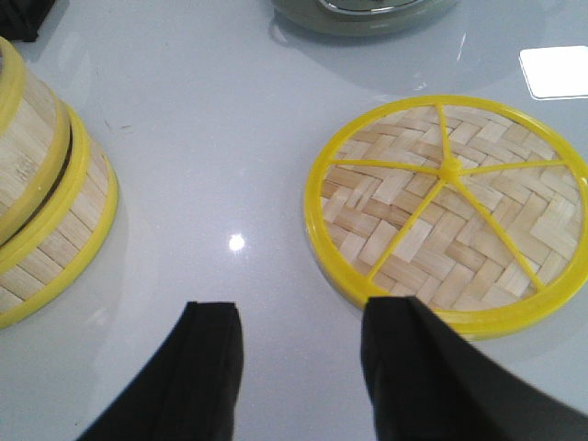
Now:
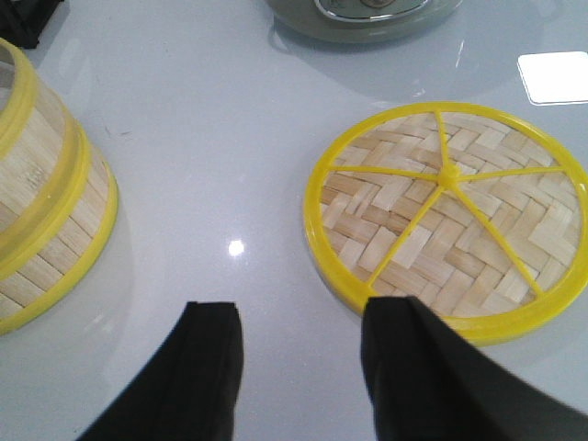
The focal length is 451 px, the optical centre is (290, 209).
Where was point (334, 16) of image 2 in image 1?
[335, 9]
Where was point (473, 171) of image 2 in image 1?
[474, 164]
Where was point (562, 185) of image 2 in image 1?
[564, 178]
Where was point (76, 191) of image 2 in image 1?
[76, 184]
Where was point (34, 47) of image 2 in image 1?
[33, 40]
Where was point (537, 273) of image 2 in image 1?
[538, 267]
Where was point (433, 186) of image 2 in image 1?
[434, 180]
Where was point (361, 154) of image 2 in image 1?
[362, 148]
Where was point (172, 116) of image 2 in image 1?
[172, 109]
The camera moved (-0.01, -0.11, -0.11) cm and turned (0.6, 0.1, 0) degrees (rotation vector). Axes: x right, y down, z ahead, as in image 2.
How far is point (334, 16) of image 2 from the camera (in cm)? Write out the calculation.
Match in image 1: (335, 9)
Lens distortion: small
With the camera's turn undone = (335, 9) rotated by (-0.6, -0.1, 0) degrees = (334, 15)
Shift in y = 15 − 16 = -1 px, too small to triangulate
Estimated depth ≈ 45.0 cm
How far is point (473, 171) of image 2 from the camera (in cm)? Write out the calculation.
Match in image 1: (474, 164)
Lens distortion: small
With the camera's turn undone = (474, 164) rotated by (-0.6, -0.1, 0) degrees = (473, 169)
Shift in y = 169 − 171 = -2 px, too small to triangulate
Estimated depth ≈ 34.5 cm
